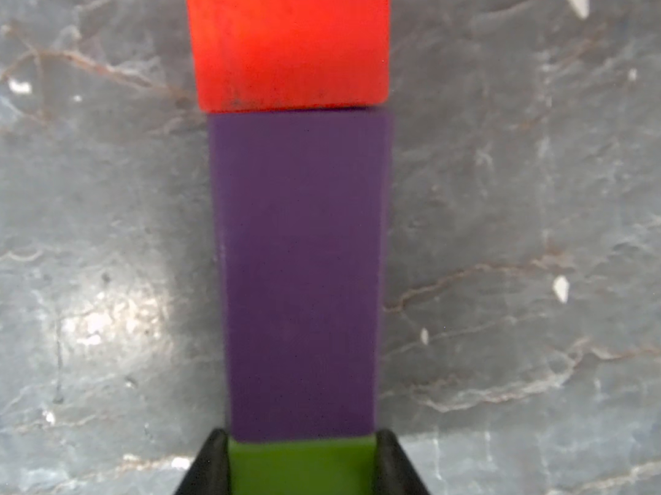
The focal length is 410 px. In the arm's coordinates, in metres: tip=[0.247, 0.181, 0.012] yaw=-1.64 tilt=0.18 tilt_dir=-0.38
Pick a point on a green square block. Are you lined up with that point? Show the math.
Green square block: at (298, 483)
Spot straight below the gripper: (313, 447)
Offset right in the image ~ -0.003 m
Offset up in the image ~ 0.003 m
Image right, in the arm's axes = (cos(yaw), sin(yaw)) = (cos(-1.64), sin(-1.64)) = (-0.069, -0.998)
Image up, in the arm's axes = (-sin(yaw), cos(yaw)) = (0.998, -0.069)
Move = offset right * image right + offset up * image up = -0.003 * (-0.069, -0.998) + 0.003 * (0.998, -0.069) = (0.003, 0.003) m
Goal = tip + move = (0.247, 0.181) + (0.003, 0.003) = (0.250, 0.184) m
Distance to move = sqrt(0.003**2 + 0.003**2) = 0.004 m
Lined up (within 0.02 m)? 0.004 < 0.02, so yes
